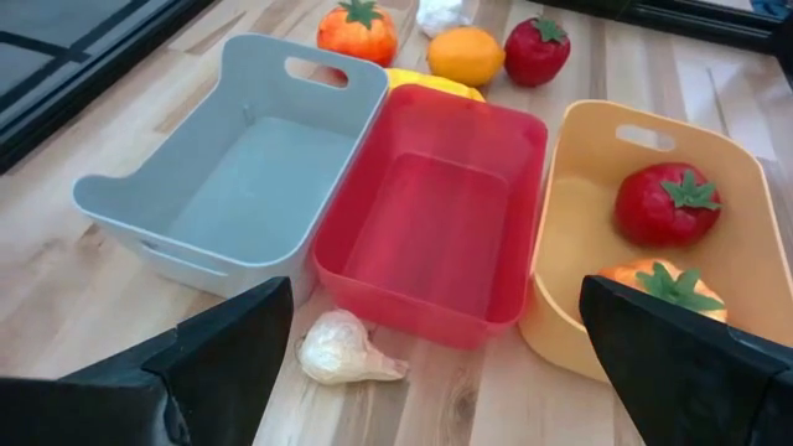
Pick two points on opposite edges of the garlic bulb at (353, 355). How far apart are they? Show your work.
Physical size ≈ 3.5 cm
Endpoints: (328, 384), (368, 339)
Size in the image = √((368 - 328)² + (384 - 339)²) = 60 px
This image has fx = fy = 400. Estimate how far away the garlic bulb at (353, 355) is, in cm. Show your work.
Depth = focal length · physical size / size in the image = 400 · 3.5 / 60 = 23.3 cm
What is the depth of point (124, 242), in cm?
23.6
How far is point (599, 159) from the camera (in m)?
0.34
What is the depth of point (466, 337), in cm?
24.2
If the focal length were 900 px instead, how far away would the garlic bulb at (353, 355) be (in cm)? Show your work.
Depth = focal length · physical size / size in the image = 900 · 3.5 / 60 = 52.5 cm
